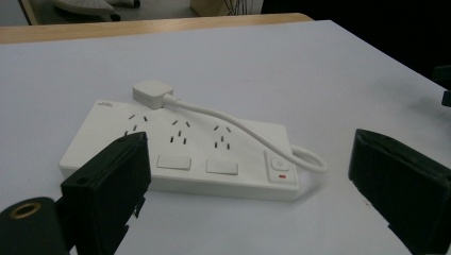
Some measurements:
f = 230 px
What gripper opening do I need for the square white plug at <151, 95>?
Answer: approximately 1.4 inches
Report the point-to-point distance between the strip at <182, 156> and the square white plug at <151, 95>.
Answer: approximately 3.0 inches
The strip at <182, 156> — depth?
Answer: approximately 8.4 inches
